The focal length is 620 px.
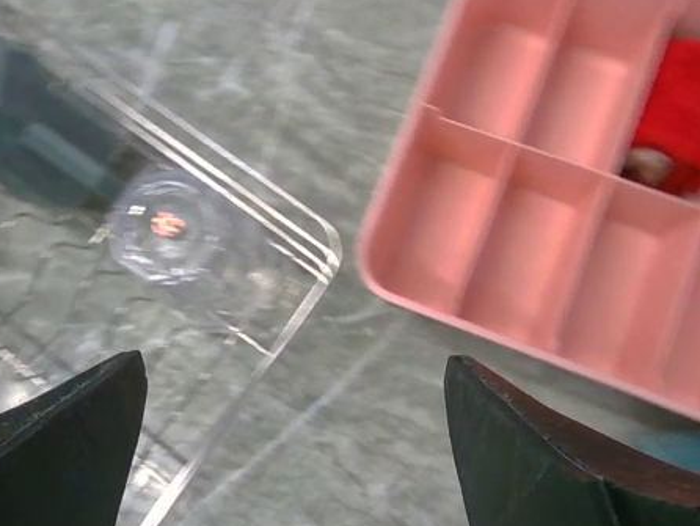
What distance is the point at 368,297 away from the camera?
0.44 meters

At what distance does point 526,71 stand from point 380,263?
0.600 ft

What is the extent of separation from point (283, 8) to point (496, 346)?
29.7 cm

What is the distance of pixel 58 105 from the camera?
1.189 ft

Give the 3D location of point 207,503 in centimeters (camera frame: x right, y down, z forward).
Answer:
(-9.8, 16.6, 41.5)

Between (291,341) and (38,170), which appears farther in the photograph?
(291,341)

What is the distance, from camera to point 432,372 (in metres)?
0.42

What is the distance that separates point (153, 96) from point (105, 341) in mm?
189

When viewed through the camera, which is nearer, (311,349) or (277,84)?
(311,349)

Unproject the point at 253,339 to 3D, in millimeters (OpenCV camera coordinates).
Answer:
(-69, 55, 434)

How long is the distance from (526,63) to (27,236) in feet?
1.28

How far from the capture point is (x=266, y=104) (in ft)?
1.52

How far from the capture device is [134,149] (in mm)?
462

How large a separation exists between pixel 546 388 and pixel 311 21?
1.041ft

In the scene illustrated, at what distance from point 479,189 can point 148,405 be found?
28.0 centimetres

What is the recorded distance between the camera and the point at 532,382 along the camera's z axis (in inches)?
16.62

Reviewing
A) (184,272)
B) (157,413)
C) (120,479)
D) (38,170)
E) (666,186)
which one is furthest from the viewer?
(157,413)

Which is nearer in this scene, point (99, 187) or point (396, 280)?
point (99, 187)

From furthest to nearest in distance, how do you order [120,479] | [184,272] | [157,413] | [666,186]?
[157,413], [666,186], [184,272], [120,479]

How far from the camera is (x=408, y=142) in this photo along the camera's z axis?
37.3 centimetres

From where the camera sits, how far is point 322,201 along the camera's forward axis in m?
0.45

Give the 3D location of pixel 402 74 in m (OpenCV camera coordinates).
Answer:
(0.038, -0.138, 0.464)

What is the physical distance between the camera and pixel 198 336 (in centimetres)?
43.5
